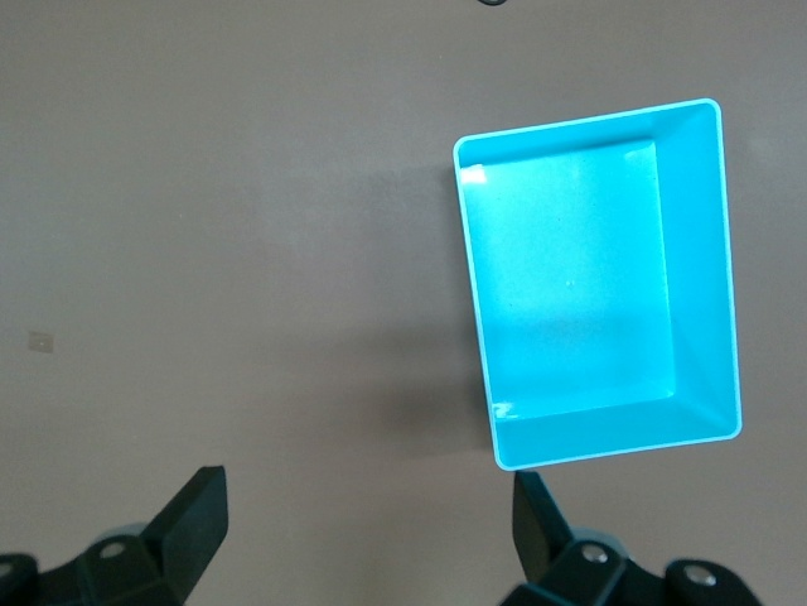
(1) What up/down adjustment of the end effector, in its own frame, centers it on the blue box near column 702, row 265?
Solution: Up by 2.4 inches.
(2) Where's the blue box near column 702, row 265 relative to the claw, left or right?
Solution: Right.
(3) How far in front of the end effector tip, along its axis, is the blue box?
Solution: 12.7 inches.
